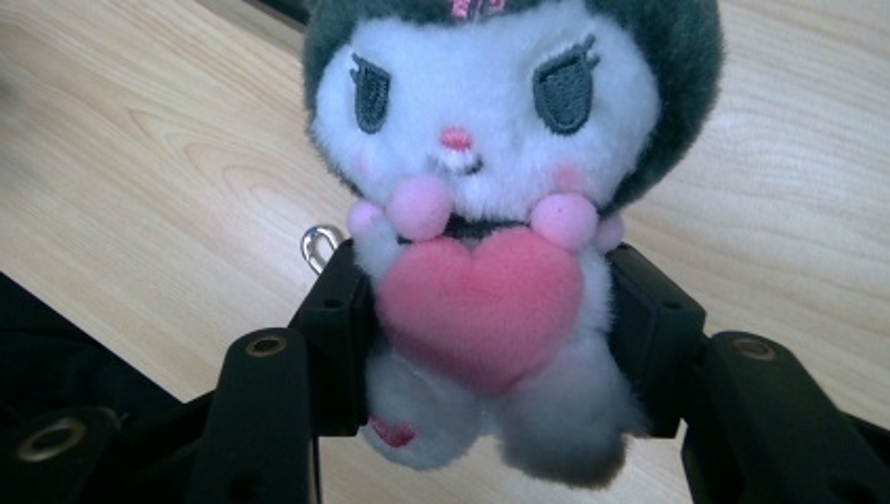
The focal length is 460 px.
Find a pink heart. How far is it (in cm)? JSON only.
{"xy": [477, 307], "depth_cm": 7.4}
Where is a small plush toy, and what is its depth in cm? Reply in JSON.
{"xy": [509, 112], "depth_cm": 7.0}
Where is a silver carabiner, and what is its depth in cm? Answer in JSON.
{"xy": [320, 234], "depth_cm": 25.8}
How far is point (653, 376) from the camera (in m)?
0.08
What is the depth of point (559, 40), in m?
0.07
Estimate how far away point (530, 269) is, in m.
0.07
